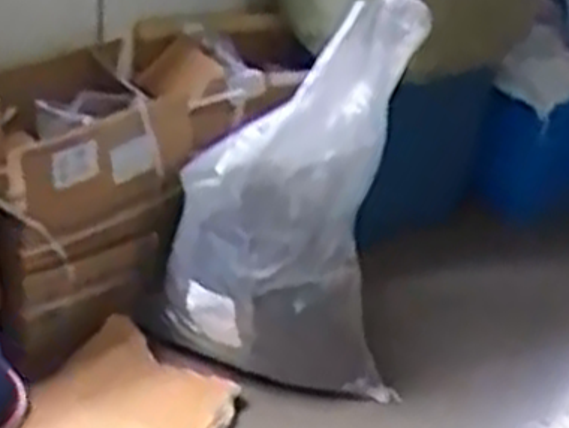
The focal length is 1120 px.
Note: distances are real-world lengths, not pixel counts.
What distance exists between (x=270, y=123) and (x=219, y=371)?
44.8cm

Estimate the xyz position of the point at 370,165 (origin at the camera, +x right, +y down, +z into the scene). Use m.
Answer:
(0.140, -0.079, 1.806)

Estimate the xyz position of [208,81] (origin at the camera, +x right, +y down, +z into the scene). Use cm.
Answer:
(-13.7, -24.0, 202.0)

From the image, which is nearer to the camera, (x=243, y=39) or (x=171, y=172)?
(x=171, y=172)

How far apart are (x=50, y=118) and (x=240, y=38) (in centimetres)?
58.3

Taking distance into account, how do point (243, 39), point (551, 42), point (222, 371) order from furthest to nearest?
1. point (551, 42)
2. point (243, 39)
3. point (222, 371)

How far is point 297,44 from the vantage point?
7.163 feet

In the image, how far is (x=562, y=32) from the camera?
265.9 centimetres

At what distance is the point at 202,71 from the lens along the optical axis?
2007mm

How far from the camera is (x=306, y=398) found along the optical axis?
1863 millimetres

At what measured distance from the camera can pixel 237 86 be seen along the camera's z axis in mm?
1983

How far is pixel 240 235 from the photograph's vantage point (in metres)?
1.822

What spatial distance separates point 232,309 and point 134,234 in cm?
29.9

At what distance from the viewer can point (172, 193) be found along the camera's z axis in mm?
1996

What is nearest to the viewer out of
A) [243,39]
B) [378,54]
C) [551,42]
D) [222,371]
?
[378,54]

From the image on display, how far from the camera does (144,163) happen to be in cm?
188.1

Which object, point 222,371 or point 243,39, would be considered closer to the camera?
point 222,371

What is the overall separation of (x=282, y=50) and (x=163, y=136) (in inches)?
13.08

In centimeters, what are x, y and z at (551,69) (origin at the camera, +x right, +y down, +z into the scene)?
(69.3, -37.5, 287.8)

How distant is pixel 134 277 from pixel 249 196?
0.322 meters

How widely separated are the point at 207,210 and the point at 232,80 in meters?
0.281

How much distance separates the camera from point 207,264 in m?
1.831

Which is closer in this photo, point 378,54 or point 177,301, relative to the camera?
point 378,54
